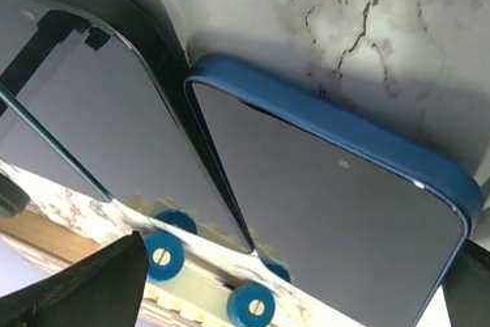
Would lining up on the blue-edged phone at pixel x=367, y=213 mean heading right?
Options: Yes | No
Yes
